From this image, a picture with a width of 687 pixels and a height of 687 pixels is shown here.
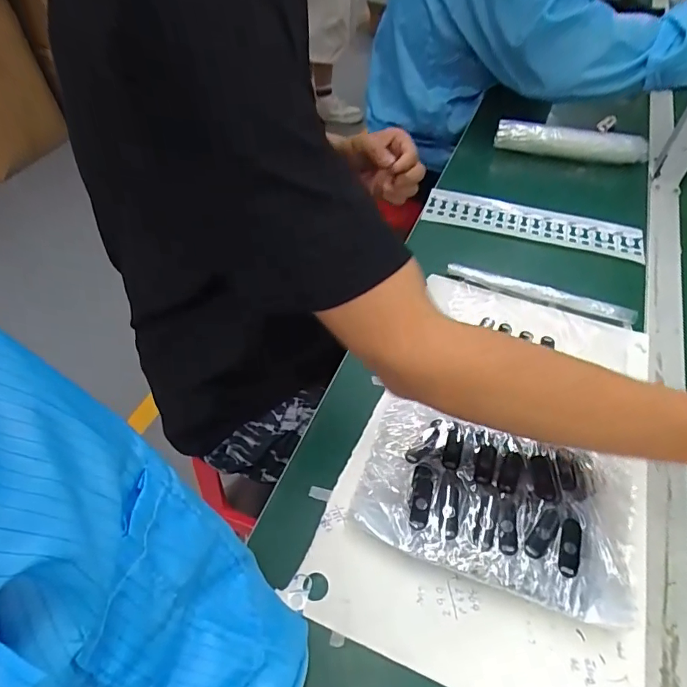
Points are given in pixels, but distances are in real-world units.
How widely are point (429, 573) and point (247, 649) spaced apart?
0.581ft

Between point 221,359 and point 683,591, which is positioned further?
point 221,359

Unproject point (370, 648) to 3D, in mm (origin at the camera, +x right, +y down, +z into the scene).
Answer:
(20, 221, 339)

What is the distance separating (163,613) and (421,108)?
1.003 meters

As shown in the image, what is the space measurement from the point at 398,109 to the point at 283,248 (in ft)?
2.415

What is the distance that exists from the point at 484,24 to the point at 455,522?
2.638ft

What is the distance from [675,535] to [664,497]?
0.104 feet

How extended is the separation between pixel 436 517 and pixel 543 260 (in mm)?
425

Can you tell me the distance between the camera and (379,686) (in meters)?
0.325

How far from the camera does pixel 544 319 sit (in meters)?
0.550

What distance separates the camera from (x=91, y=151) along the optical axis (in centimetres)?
41.7

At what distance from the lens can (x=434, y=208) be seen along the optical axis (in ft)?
2.191

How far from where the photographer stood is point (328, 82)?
2205 mm

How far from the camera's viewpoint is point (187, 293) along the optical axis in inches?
21.71

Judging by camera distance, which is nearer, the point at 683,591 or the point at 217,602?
the point at 217,602

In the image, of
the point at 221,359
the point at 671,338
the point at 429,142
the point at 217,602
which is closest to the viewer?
the point at 217,602

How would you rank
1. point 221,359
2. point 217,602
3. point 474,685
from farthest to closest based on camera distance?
point 221,359
point 474,685
point 217,602

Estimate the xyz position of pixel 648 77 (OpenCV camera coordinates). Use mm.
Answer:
(439, -383, 673)

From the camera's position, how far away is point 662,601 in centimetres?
36.0

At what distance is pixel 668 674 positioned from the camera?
331 mm

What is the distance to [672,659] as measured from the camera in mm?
337

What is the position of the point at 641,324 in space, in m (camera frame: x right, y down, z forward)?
(0.335, -0.021, 0.527)

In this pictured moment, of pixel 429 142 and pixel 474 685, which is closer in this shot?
pixel 474 685
